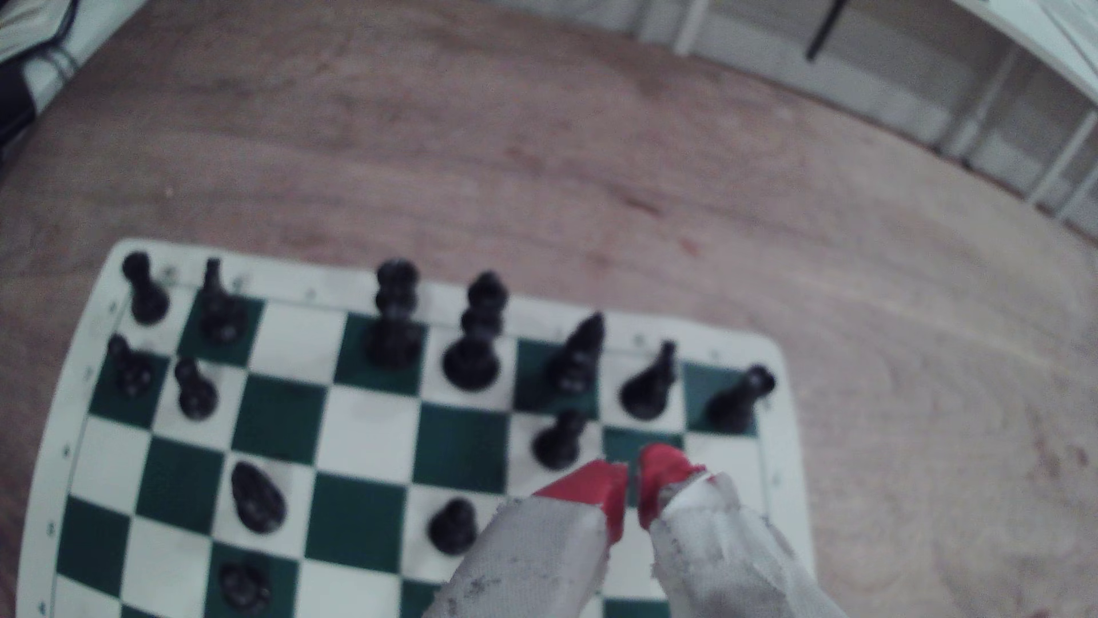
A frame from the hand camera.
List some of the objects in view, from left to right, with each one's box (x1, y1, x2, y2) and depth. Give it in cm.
- green and white chessboard: [17, 240, 813, 618], 24.7 cm
- black chess piece: [108, 334, 153, 399], 23.6 cm
- black chess piece: [122, 251, 169, 326], 25.5 cm
- black chess piece: [174, 358, 218, 421], 23.9 cm
- black chess piece: [198, 258, 247, 345], 26.1 cm
- black chess piece: [230, 461, 286, 534], 21.7 cm
- black chess piece: [365, 258, 421, 370], 27.5 cm
- black chess piece: [428, 498, 478, 556], 23.3 cm
- black chess piece: [443, 271, 508, 391], 27.9 cm
- black chess piece: [531, 409, 586, 470], 27.0 cm
- black chess piece: [545, 312, 605, 395], 29.2 cm
- black chess piece: [619, 341, 677, 421], 29.1 cm
- black chess piece: [706, 365, 776, 434], 29.8 cm

